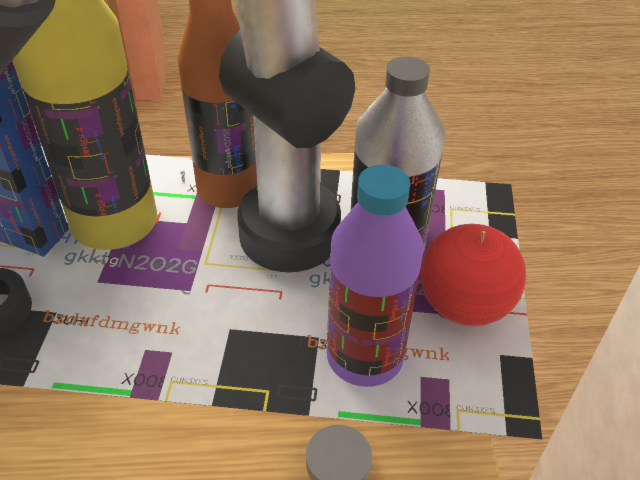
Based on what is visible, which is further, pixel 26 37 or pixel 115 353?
pixel 115 353

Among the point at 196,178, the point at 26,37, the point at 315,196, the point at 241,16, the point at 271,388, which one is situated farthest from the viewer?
the point at 196,178

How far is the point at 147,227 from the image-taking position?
617 mm

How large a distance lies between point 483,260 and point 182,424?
24.1 cm

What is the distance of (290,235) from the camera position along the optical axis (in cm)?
57.4

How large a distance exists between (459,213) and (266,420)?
266 millimetres

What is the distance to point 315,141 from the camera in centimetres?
50.7

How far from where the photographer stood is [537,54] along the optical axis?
2.410 meters

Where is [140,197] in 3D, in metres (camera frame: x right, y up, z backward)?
(-0.149, 0.035, -0.591)

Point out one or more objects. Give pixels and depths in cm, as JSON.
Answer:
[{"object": "cap", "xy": [338, 454], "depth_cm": 47.0}]

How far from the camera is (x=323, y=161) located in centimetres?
69.2

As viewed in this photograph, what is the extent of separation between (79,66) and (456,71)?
199.4 cm

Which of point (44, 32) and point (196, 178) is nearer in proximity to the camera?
point (44, 32)

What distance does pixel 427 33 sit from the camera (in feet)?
8.172

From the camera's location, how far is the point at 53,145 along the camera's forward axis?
0.530 m

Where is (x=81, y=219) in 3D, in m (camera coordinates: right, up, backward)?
(-0.195, 0.017, -0.584)

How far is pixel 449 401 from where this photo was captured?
51.2 centimetres

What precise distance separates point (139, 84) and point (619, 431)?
1685 mm
